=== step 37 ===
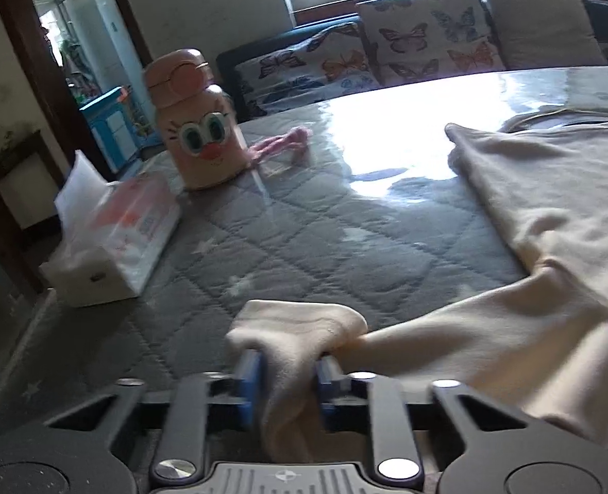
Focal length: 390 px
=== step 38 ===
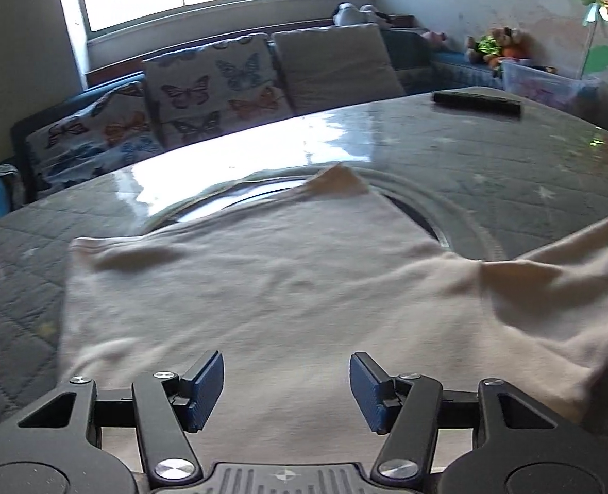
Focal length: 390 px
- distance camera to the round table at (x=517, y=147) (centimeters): 43.4
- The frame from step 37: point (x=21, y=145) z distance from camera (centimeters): 195.3
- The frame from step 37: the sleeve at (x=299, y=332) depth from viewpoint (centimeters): 16.5
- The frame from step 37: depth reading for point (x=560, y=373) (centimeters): 13.2
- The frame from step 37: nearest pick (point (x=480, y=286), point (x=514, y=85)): point (x=480, y=286)
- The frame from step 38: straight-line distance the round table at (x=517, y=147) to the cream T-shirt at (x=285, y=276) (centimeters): 36.6
